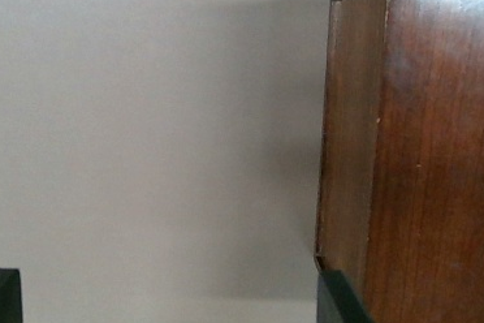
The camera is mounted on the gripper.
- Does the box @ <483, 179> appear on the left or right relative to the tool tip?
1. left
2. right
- 2.
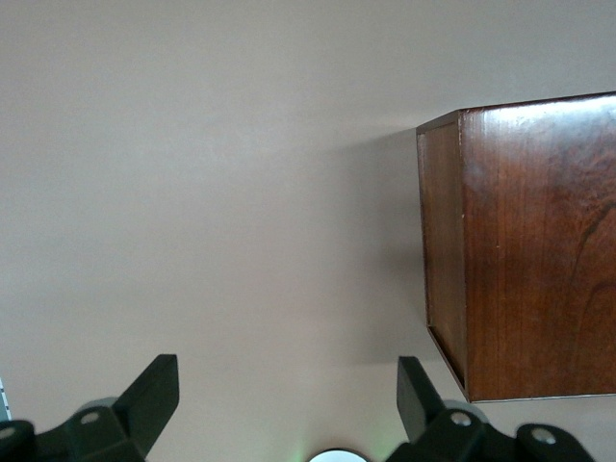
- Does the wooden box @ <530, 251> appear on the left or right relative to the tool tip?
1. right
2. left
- 1.
